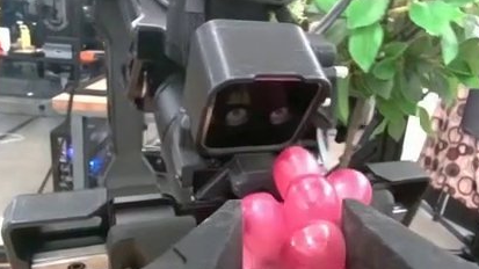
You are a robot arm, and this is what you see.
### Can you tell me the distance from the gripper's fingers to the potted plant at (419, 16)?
20.3 centimetres, roughly.

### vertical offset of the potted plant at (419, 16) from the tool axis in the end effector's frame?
The gripper should go 5.5 centimetres up.

